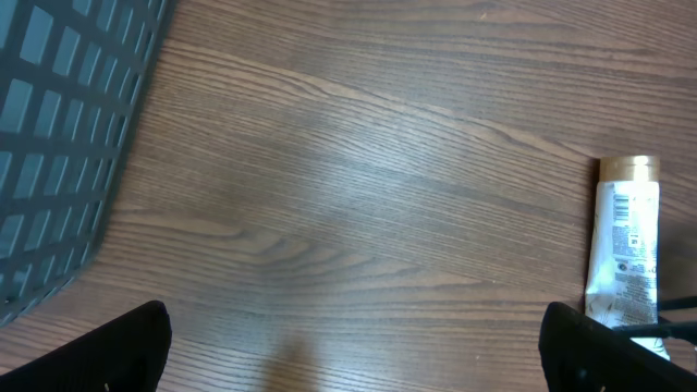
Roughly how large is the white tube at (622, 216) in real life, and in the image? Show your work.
True span ≈ 16.6 cm
Opposite edges: (621, 325), (623, 157)
Span in pixels = √((623 - 621)² + (325 - 157)²) = 168 px
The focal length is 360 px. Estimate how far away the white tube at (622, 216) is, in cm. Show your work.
Distance = focal length · true span / span in pixels = 360 · 16.6 / 168 = 35.6 cm
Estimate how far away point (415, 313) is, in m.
0.36
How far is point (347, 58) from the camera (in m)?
0.35
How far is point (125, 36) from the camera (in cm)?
24.7
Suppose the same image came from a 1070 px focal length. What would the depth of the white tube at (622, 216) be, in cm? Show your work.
Distance = focal length · true span / span in pixels = 1070 · 16.6 / 168 = 105.7 cm
